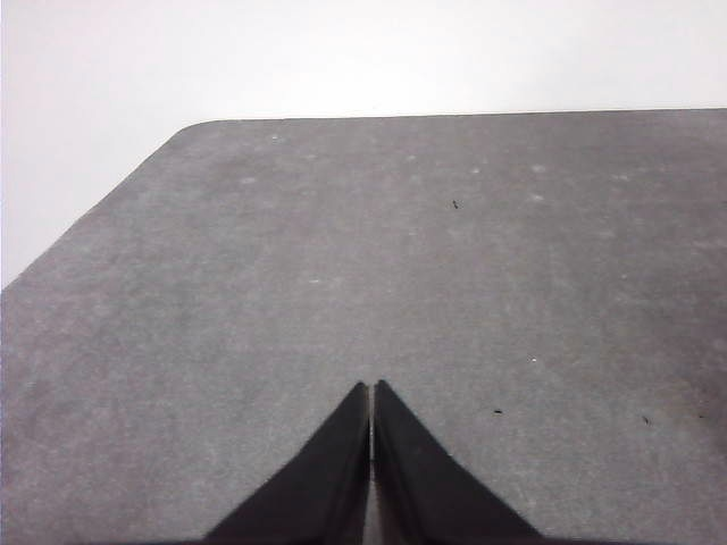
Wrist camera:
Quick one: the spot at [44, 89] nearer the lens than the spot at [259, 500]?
no
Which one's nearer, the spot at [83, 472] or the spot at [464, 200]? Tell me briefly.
The spot at [83, 472] is nearer the lens.
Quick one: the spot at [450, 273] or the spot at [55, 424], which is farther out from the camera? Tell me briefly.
the spot at [450, 273]
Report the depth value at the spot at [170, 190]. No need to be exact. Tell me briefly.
Depth: 53 centimetres.
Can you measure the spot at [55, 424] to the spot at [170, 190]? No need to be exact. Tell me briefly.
About 31 centimetres apart.
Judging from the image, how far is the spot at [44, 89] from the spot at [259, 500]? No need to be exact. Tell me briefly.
They're about 80 centimetres apart.
